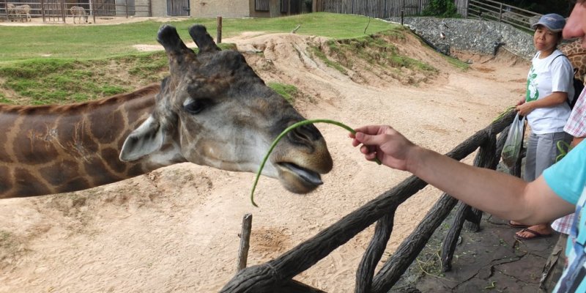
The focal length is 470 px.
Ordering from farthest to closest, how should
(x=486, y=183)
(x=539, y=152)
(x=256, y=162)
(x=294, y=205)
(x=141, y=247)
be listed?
(x=294, y=205) → (x=141, y=247) → (x=539, y=152) → (x=256, y=162) → (x=486, y=183)

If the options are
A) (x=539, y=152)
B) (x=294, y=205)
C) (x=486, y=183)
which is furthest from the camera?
(x=294, y=205)

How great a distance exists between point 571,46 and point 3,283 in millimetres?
13579

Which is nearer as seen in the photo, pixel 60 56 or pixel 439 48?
pixel 60 56

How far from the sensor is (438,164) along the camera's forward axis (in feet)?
7.07

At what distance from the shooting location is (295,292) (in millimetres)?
2914

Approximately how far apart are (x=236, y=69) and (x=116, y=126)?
0.98 meters

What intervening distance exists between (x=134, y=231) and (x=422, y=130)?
8063 millimetres

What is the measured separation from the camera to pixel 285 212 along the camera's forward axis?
787 centimetres

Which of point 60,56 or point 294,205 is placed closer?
point 294,205

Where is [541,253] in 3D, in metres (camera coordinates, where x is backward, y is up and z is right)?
(-5.53, -1.25, 2.91)

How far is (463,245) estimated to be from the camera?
603cm

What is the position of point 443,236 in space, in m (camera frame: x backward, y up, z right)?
(-6.34, -1.21, 2.02)

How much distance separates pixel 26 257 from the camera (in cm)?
622

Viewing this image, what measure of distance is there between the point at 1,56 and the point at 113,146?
10.1 meters

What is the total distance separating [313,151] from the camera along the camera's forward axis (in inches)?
108

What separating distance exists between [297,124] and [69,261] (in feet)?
16.8

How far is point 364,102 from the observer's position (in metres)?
13.6

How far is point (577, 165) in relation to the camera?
5.85 feet

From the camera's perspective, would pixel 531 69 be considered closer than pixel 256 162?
No

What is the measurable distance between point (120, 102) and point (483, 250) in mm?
4632

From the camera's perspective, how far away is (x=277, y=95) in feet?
10.2

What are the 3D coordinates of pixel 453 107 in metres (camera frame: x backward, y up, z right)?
(-15.20, 1.26, 5.17)
